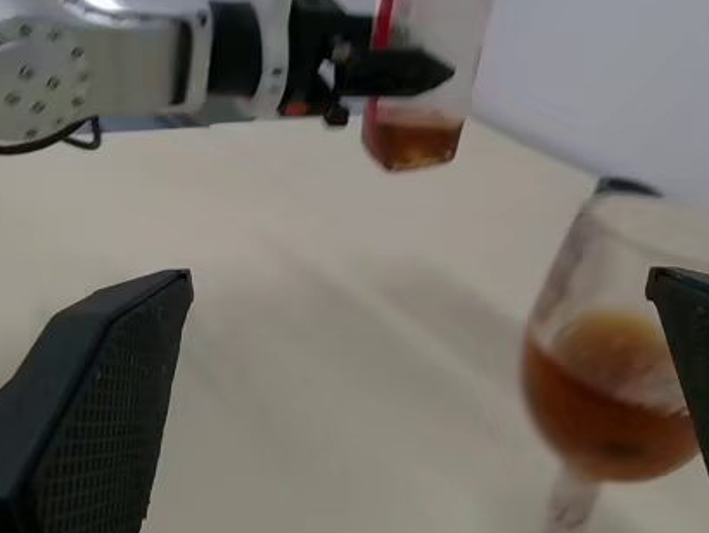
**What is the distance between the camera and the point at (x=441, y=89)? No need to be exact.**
36 centimeters

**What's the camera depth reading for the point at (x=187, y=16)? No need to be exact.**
29 centimeters

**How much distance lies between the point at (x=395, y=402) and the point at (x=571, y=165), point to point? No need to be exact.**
49 centimeters

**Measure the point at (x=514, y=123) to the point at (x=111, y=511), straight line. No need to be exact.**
78 centimeters

